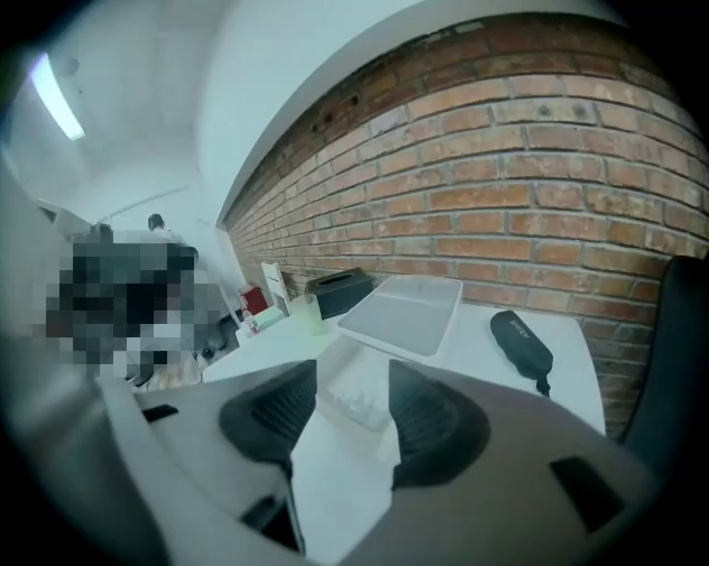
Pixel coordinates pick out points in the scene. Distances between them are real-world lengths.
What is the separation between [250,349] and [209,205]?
230.0 cm

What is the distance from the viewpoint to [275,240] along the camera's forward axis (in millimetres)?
1013

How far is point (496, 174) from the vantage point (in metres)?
0.25

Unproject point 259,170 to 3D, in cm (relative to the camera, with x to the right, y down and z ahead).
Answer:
(-56.0, -66.2, 81.3)

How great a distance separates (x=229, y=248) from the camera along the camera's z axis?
208.6 cm

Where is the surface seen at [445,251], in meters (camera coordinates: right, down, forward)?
(0.235, -0.080, 0.402)

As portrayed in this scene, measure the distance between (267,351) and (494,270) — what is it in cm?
60.9

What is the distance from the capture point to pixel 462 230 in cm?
35.2

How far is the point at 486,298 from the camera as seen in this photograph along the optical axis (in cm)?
37.4

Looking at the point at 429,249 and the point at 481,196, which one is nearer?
the point at 481,196

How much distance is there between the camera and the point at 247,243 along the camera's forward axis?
1.49 m

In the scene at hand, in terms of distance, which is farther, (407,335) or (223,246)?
(223,246)

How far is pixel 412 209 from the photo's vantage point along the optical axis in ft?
1.35

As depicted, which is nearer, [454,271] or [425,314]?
[425,314]

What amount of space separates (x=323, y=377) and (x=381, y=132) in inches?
23.09

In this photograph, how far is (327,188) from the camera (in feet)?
1.85

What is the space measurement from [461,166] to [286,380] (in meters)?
0.46

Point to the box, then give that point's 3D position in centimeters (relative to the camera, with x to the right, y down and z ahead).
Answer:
[356,390], at (0.3, 18.7, 26.7)
